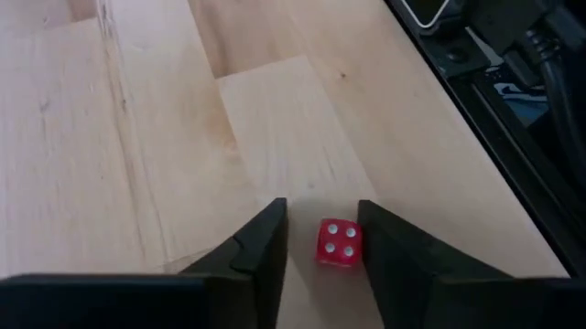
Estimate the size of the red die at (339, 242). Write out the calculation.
True span: about 1.6 cm
Edge pixels: (337, 265), (342, 219)
Span in the image = sqrt((342 - 337)^2 + (265 - 219)^2) = 46 px
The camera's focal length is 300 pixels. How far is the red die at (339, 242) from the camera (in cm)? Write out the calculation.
Depth = focal length * true span / span in the image = 300 * 1.6 / 46 = 10.4 cm
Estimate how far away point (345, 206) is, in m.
0.117
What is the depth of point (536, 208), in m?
0.117
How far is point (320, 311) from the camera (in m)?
0.106
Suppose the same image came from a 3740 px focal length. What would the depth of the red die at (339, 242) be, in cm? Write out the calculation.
Depth = focal length * true span / span in the image = 3740 * 1.6 / 46 = 130.1 cm
